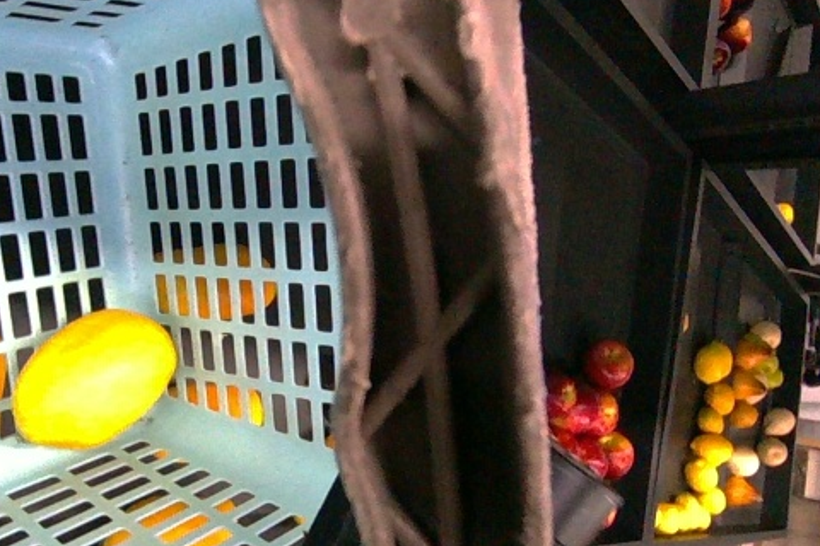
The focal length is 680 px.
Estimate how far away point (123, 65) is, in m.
0.319
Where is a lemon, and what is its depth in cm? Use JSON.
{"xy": [98, 379], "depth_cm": 30.7}
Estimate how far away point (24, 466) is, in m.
0.319
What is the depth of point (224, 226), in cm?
30.4
